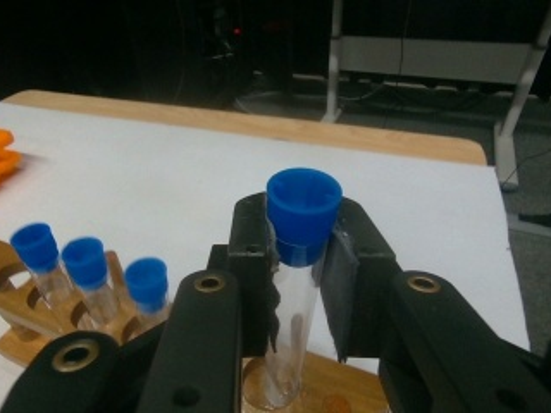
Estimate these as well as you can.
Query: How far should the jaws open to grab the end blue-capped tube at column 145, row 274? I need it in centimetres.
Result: Somewhere near 1.5 centimetres.
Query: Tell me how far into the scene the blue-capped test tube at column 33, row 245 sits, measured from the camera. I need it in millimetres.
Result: 158 millimetres from the camera.
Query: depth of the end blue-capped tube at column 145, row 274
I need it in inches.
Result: It's roughly 5.8 inches from the lens.
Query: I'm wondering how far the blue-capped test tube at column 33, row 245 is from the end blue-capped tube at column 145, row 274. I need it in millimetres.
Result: Somewhere around 54 millimetres.
